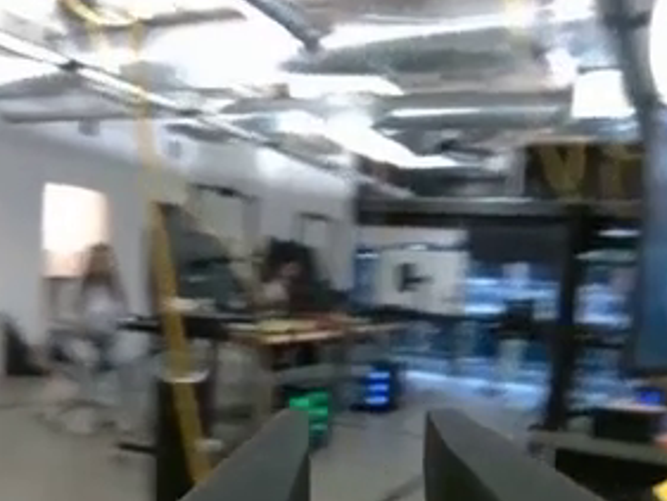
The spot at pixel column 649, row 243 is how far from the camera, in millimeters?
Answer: Approximately 1217 mm.
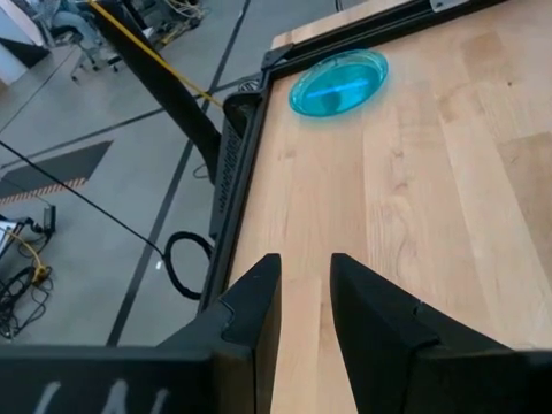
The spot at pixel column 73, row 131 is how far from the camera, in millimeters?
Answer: Approximately 3747 mm.
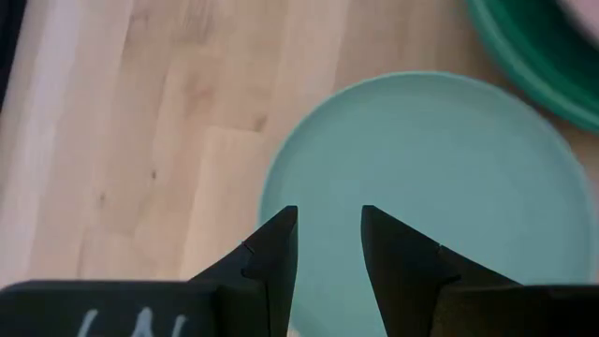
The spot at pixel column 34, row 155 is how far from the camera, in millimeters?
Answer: Approximately 279 mm.
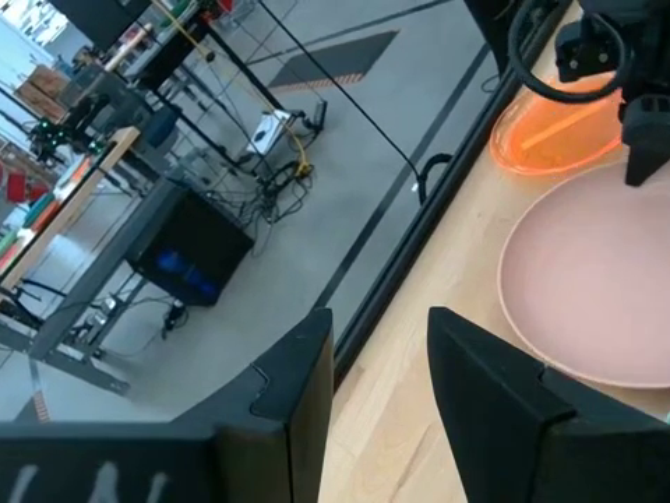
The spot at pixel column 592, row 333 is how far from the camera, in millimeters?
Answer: Approximately 350 mm.
